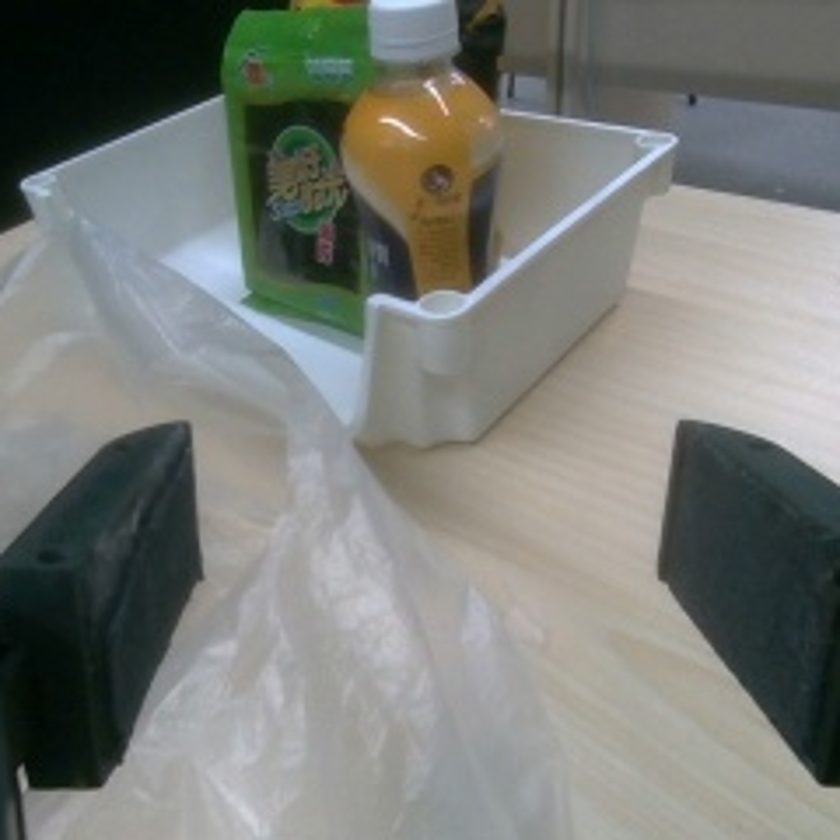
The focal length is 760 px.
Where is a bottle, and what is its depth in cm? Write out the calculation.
Position in the image: (421, 131)
Edge pixels: (344, 150), (502, 150)
Apparent span = 502 - 344 = 158 px
Actual span ≈ 5.7 cm
Distance from the camera = focal length × actual span / apparent span = 760 × 5.7 / 158 = 27.4 cm
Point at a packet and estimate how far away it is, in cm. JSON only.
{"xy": [299, 68], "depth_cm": 34.9}
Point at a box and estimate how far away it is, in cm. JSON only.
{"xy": [418, 383], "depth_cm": 29.5}
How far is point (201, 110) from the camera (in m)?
0.483
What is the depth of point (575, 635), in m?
0.252
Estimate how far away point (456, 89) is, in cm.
26.8
